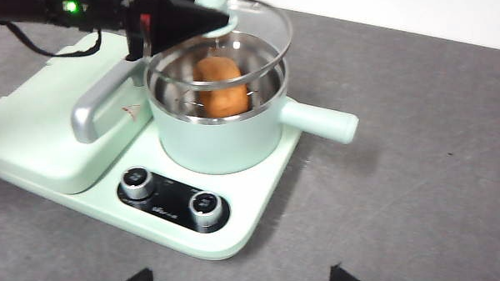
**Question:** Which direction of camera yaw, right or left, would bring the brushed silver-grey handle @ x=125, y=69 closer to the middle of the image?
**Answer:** left

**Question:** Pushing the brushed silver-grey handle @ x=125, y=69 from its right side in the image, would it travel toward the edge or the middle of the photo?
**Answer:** the edge

